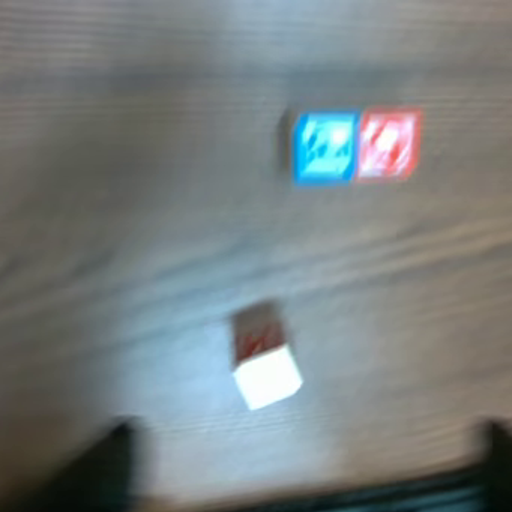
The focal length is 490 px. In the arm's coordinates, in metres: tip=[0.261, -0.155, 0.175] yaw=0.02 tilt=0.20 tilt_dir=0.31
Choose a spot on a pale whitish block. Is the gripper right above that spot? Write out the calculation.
Pale whitish block: pixel (268, 374)
Going straight down, the gripper lands at: (236, 202)
Offset right in the picture ≈ 0.011 m
Offset up in the picture ≈ -0.092 m
Picture right, in the arm's axes = (cos(yaw), sin(yaw)) = (cos(0.02), sin(0.02)) = (1.000, 0.020)
Picture up, in the arm's axes = (-sin(yaw), cos(yaw)) = (-0.020, 1.000)
Move = offset right × picture right + offset up × picture up = 0.011 × (1.000, 0.020) + (-0.092) × (-0.020, 1.000) = (0.013, -0.092) m
New position = tip + move = (0.261, -0.155) + (0.013, -0.092) = (0.274, -0.247) m
Distance to move = √(0.013² + (-0.092)²) = 0.093 m
Lined up (within 0.02 m)? 0.093 ≥ 0.02, so no
